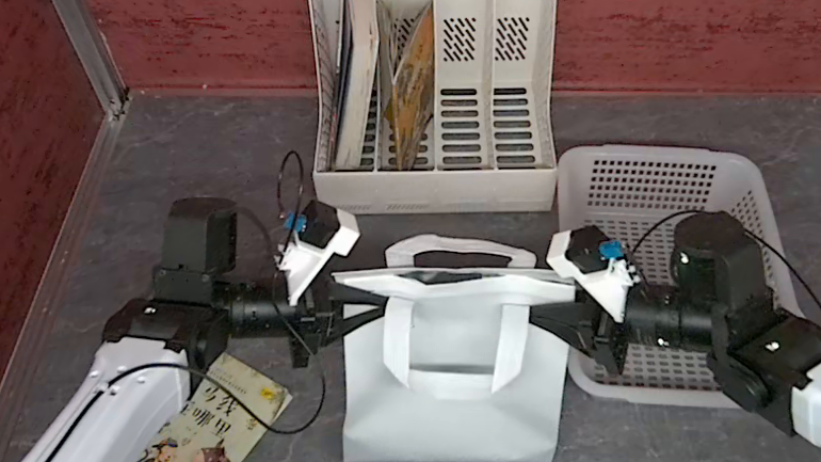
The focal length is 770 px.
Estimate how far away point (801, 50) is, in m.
1.208
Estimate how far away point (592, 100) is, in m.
1.233
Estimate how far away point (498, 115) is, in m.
1.199
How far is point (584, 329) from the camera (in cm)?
69.4
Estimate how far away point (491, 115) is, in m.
1.188
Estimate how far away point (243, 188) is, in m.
1.123
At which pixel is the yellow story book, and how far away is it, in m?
(407, 44), 0.967 m
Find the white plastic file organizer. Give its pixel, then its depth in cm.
(424, 57), 104.1 cm
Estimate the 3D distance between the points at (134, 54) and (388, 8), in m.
0.465
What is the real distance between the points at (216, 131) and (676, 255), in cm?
78.4
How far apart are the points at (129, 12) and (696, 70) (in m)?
0.882
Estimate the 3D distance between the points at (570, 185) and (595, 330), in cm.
34.5
